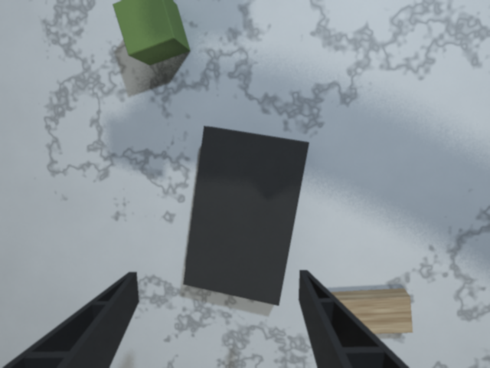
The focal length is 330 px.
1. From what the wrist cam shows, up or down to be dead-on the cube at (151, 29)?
Up
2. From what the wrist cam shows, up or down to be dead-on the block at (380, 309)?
Down
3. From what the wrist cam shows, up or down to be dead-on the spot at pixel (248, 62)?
Up
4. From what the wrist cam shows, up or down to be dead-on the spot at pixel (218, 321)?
Down
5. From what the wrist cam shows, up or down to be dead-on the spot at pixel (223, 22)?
Up
